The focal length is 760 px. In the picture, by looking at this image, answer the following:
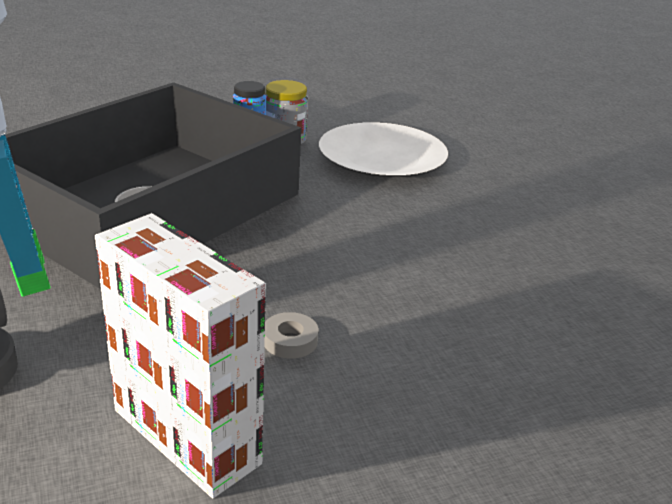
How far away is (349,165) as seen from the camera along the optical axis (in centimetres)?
136.0

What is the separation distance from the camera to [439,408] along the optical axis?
2.825ft

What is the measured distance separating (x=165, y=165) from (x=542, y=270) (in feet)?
2.18

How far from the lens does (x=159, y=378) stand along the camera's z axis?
718 mm

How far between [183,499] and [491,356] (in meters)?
0.42

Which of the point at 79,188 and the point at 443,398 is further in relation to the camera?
the point at 79,188

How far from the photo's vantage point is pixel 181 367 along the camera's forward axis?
0.68 metres

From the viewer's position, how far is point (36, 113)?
4.976 ft

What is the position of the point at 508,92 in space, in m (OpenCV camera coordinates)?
(0.399, -0.370, 1.789)

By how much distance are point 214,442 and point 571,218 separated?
79.6cm

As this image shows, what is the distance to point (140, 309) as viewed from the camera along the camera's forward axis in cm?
69.5

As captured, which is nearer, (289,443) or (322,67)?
(289,443)

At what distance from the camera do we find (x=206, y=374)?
652 mm

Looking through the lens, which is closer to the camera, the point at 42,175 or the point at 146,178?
the point at 42,175

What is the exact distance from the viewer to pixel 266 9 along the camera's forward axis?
7.601 feet

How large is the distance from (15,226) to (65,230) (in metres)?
0.60

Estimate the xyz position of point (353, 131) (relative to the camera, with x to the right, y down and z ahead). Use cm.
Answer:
(3.4, -23.6, 149.8)

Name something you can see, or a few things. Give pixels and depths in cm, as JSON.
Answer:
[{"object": "plate", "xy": [383, 148], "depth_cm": 146.0}, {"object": "box", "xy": [185, 349], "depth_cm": 66.2}]
